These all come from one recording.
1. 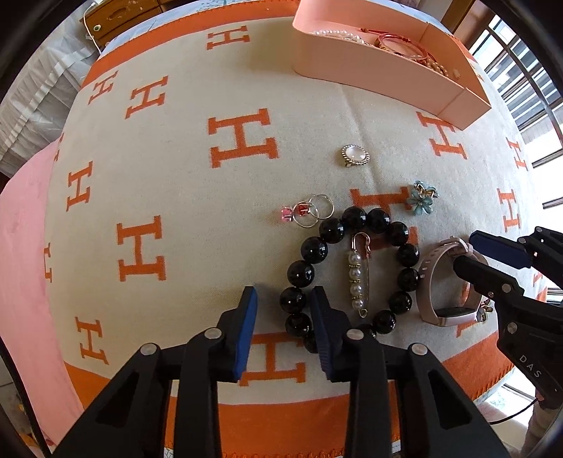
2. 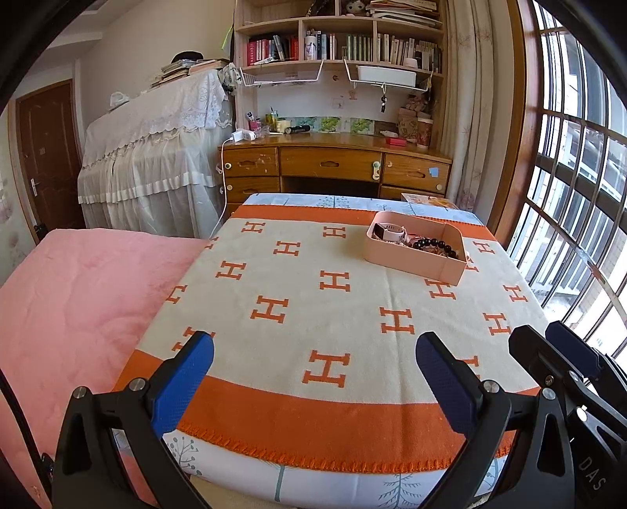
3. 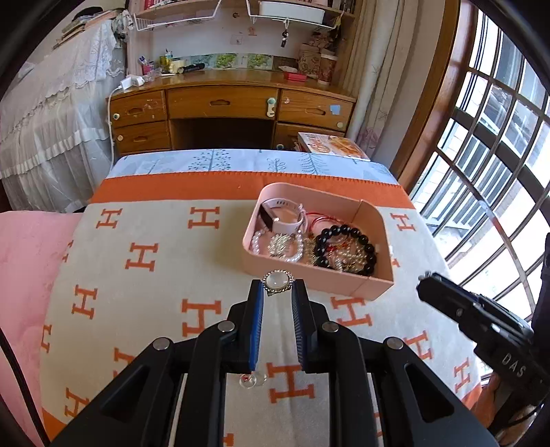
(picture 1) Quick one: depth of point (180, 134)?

Somewhere near 140 mm.

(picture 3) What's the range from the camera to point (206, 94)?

Roughly 725 mm from the viewpoint.

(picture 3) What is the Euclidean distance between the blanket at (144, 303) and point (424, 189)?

Best guess: 1073 mm.

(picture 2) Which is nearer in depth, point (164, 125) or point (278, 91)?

Point (164, 125), I think.

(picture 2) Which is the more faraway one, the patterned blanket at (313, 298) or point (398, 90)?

It's point (398, 90).

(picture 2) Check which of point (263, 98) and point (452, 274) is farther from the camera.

I think point (263, 98).

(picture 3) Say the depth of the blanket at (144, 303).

It's roughly 206 mm from the lens.

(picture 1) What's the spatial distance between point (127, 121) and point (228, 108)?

The distance is about 106 mm.

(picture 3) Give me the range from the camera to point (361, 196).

Roughly 377 mm from the viewpoint.

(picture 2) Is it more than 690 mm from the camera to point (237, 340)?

No.

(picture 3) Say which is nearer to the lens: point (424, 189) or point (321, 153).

Point (321, 153) is in front.

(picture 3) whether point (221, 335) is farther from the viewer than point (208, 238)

No.

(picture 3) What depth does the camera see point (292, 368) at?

Maybe 186 mm.

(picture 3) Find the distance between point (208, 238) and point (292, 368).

193 mm or so.

